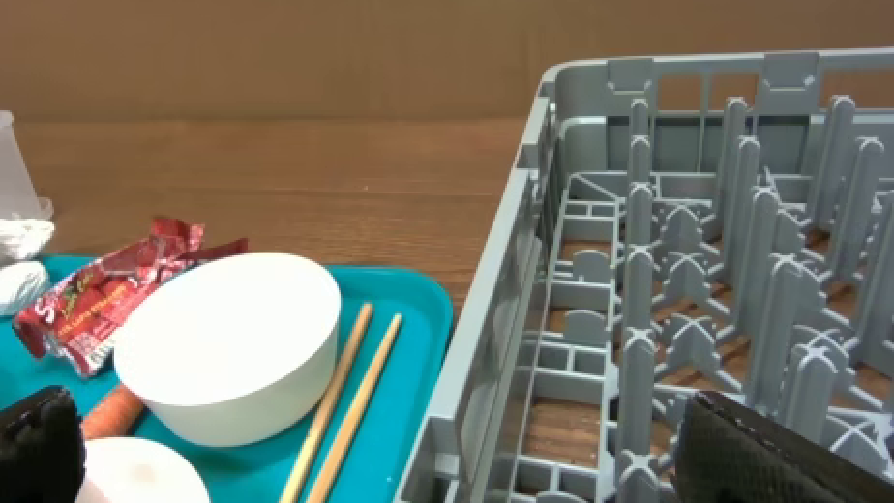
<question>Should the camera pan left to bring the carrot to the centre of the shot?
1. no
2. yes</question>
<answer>2</answer>
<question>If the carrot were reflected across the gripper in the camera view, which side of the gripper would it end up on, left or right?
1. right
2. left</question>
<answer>1</answer>
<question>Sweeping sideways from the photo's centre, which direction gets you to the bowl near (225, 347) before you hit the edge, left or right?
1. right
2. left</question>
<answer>2</answer>
